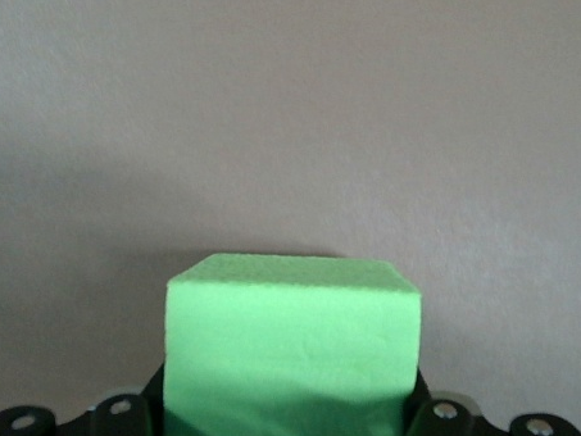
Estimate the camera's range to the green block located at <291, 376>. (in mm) 119 mm
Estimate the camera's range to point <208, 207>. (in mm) 188 mm
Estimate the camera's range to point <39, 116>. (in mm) 182 mm
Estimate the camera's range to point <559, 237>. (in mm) 204 mm
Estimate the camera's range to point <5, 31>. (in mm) 180 mm
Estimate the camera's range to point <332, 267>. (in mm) 157 mm
